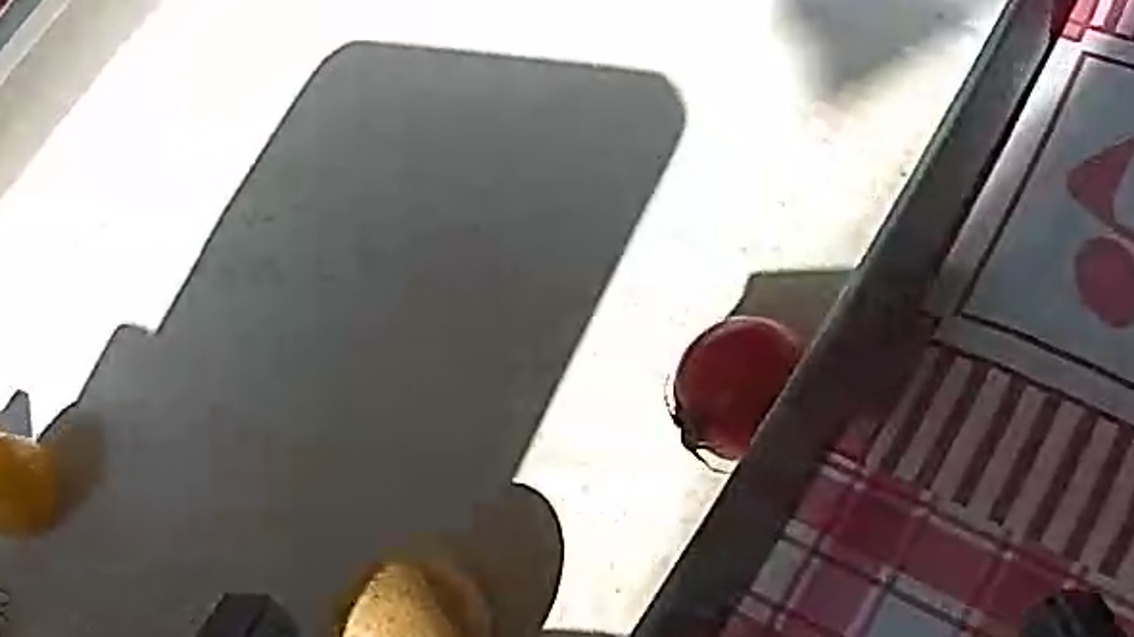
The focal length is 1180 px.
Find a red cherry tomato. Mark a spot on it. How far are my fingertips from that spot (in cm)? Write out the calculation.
Where the fingertips would meet: pixel (664, 633), depth ≈ 12.9 cm
Red cherry tomato: pixel (733, 369), depth ≈ 17.5 cm
Forward = object depth - fingertip depth = 17.5 - 12.9 = 4.6 cm
Right of the fingertips ≈ 1.1 cm
Down from the fingertips ≈ -2.7 cm
Straight-line distance = sqrt(forward^2 + right^2 + down^2) = sqrt(4.6^2 + 1.1^2 + (-2.7)^2) = 5.4 cm
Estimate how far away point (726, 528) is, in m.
0.161
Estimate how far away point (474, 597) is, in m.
0.173
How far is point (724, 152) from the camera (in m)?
0.215
